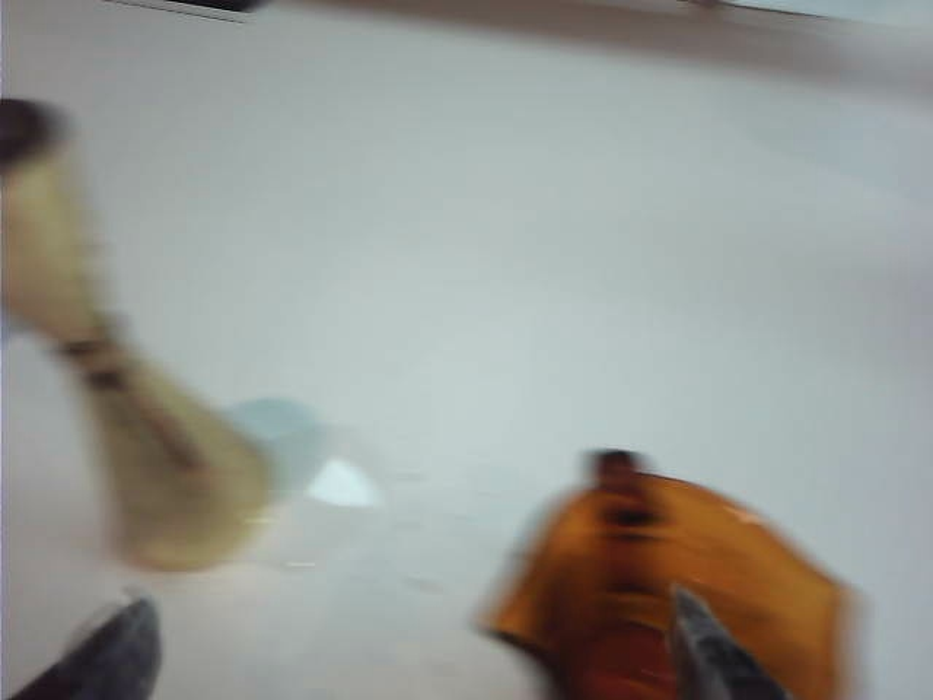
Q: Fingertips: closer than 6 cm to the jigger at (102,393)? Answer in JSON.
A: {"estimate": false}
